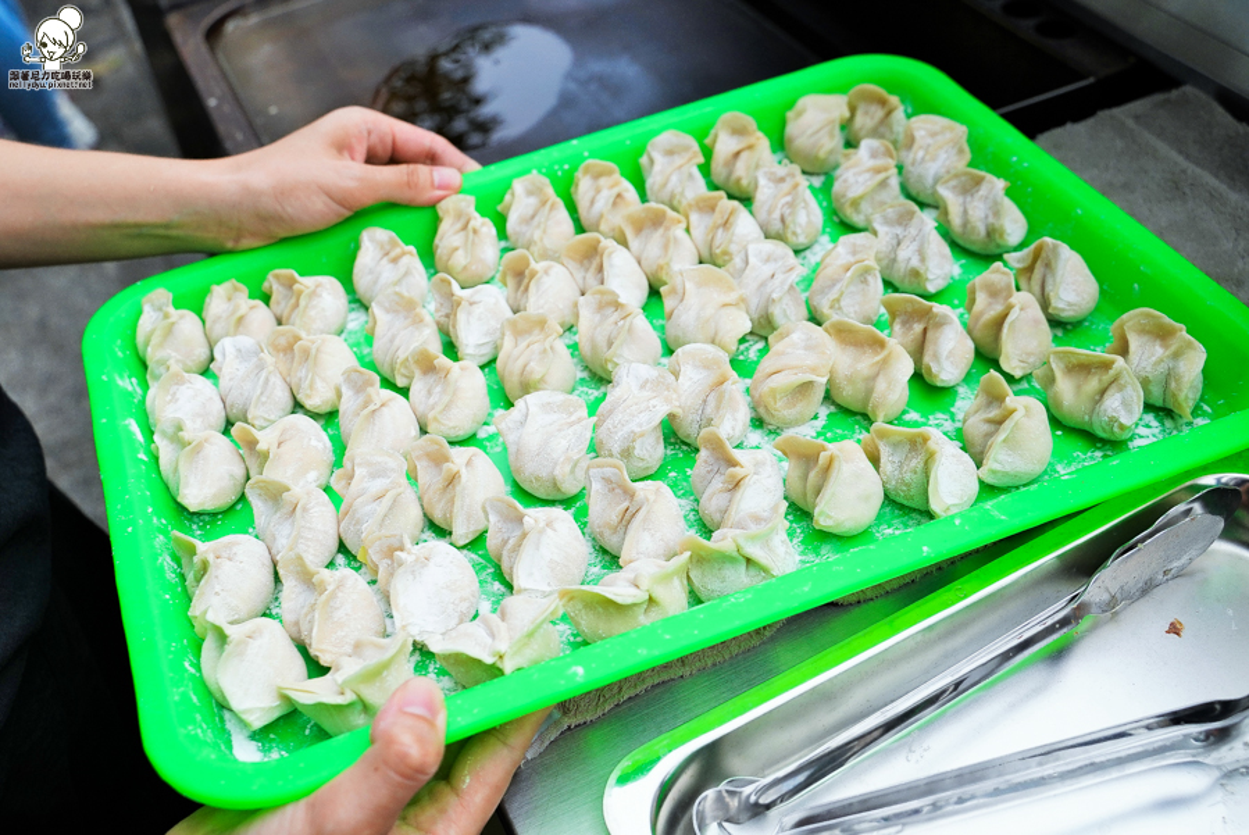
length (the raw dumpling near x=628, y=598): 47 millimetres
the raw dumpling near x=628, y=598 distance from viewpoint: 448 millimetres
